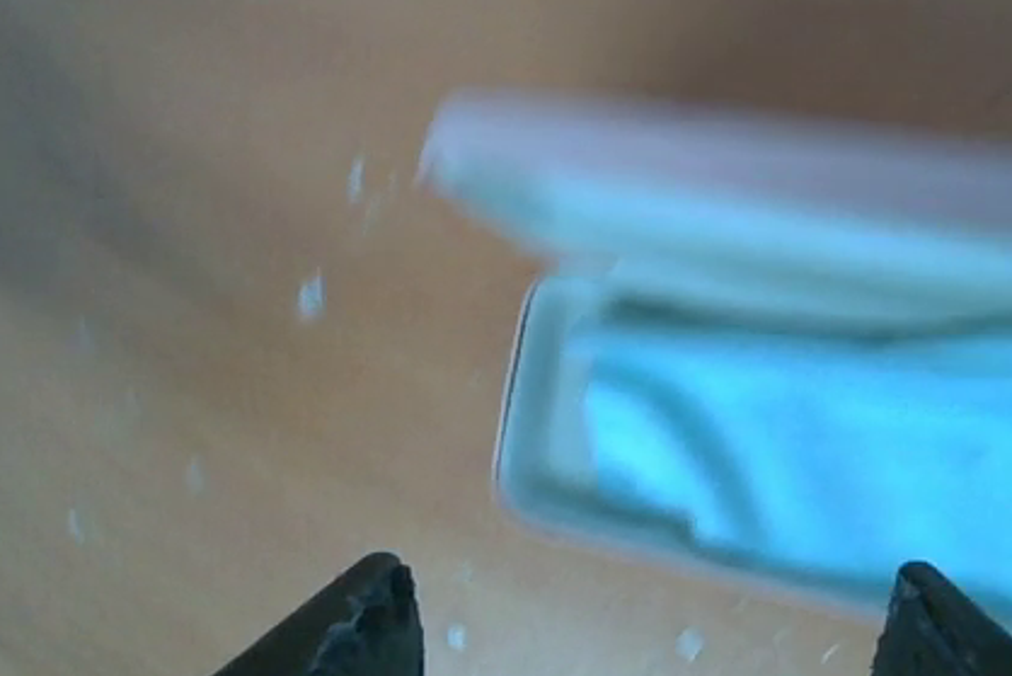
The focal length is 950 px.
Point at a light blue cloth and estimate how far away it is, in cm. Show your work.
Position in the image: (993, 459)
Edge pixels: (860, 582), (886, 341)
Apparent span = √((886 - 860)² + (582 - 341)²) = 242 px
Real span ≈ 5.8 cm
Depth = focal length · real span / apparent span = 950 · 5.8 / 242 = 22.8 cm
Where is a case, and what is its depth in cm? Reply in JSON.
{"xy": [763, 221], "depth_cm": 16.9}
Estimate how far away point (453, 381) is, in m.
0.271
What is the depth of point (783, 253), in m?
0.192
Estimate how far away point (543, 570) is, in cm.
25.7
